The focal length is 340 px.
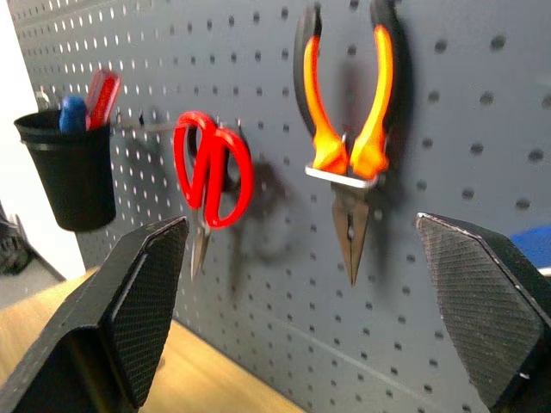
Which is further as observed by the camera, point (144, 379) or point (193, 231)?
point (193, 231)

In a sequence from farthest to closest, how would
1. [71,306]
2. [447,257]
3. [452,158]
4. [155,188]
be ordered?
1. [155,188]
2. [452,158]
3. [447,257]
4. [71,306]

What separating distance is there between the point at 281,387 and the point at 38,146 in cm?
35.9

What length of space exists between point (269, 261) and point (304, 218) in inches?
2.78

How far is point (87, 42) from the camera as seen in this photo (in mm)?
394

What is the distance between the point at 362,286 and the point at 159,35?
0.939 feet

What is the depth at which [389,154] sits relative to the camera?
212mm

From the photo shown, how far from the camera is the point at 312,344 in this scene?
0.327 meters

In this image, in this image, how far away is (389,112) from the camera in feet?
0.619

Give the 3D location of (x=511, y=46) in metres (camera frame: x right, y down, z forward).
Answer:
(0.113, -0.075, 0.159)

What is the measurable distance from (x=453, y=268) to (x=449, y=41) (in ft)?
0.467

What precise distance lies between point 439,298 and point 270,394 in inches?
12.21

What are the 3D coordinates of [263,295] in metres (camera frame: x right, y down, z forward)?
(-0.008, 0.092, 0.351)

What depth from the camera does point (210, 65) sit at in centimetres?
28.7

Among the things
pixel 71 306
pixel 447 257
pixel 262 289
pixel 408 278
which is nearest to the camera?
pixel 71 306

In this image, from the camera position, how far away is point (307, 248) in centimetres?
28.5

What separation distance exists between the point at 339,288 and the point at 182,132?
18.0 cm

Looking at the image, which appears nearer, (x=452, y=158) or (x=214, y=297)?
(x=452, y=158)

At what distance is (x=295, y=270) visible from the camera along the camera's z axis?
11.98 inches

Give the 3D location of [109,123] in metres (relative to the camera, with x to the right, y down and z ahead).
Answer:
(-0.159, -0.081, 0.330)

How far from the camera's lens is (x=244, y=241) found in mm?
337

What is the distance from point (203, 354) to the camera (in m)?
0.402

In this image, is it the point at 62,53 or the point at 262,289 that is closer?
the point at 262,289
